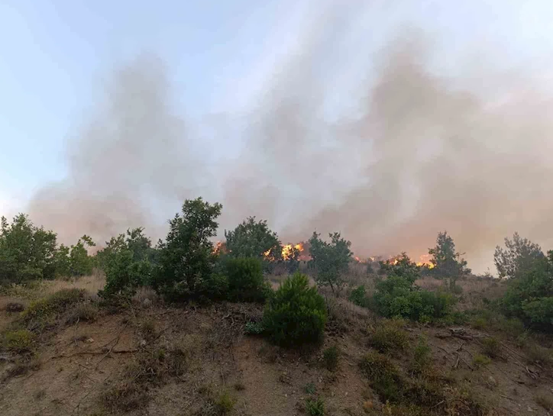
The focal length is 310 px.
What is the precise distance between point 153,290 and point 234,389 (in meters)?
6.22

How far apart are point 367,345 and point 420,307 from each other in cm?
493

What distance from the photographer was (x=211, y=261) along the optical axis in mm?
13419

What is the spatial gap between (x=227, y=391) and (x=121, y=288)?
20.4ft

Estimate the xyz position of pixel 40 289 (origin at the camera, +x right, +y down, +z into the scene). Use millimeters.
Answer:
(-10482, 3659, 13563)

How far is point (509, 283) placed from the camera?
1938 centimetres

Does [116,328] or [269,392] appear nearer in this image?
[269,392]

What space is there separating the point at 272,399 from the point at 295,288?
366 cm

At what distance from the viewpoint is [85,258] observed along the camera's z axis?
18358 mm

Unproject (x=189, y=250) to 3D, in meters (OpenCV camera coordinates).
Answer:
(-3.62, 1.82, 12.96)

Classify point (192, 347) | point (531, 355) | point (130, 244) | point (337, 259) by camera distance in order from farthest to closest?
point (337, 259) → point (130, 244) → point (531, 355) → point (192, 347)

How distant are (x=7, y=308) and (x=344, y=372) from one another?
42.6 feet

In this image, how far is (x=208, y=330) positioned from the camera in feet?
37.1

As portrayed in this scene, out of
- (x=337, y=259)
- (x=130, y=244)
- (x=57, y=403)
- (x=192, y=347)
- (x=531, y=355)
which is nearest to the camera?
(x=57, y=403)

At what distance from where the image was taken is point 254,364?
1016 centimetres

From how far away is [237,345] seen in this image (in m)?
10.9

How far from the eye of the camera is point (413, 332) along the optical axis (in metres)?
13.6

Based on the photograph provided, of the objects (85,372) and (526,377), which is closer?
(85,372)

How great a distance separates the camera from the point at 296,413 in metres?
8.34

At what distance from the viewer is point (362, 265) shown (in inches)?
1692

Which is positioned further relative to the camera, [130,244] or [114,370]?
[130,244]

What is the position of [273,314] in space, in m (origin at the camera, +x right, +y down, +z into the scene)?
(-0.13, 3.79, 11.03)

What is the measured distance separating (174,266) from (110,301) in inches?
106
